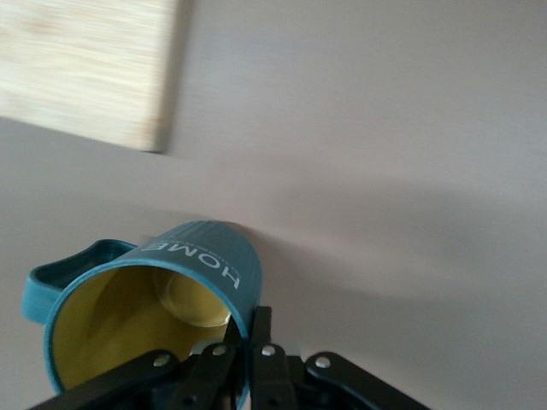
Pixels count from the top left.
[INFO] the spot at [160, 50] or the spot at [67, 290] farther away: The spot at [160, 50].
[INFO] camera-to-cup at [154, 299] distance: 21.2 centimeters.
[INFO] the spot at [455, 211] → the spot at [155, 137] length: 19.3 centimeters.
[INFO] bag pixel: Not found.
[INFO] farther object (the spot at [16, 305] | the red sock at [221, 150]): Not found.
